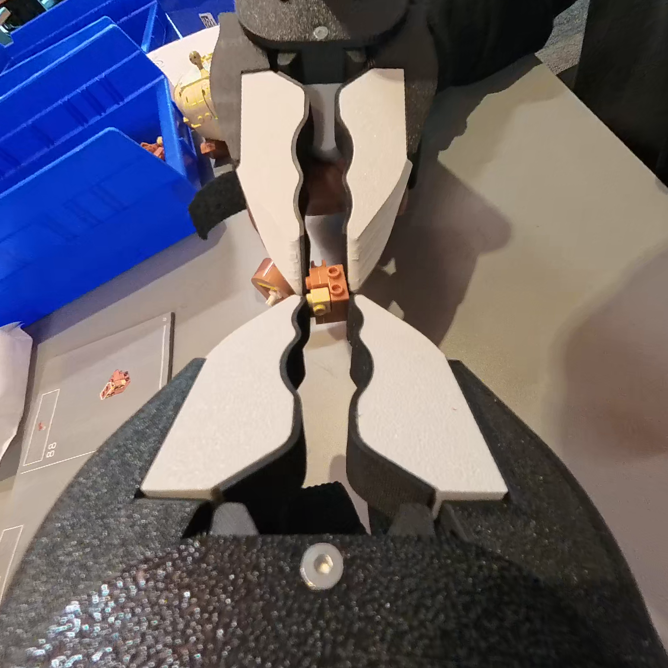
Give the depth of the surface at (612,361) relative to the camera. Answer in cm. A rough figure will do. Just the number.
16
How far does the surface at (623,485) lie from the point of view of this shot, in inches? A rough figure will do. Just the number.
6
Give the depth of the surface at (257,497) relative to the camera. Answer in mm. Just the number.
69
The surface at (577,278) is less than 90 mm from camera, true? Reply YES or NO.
NO
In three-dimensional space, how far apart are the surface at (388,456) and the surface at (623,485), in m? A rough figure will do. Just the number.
0.14
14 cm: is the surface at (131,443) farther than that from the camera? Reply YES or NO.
NO
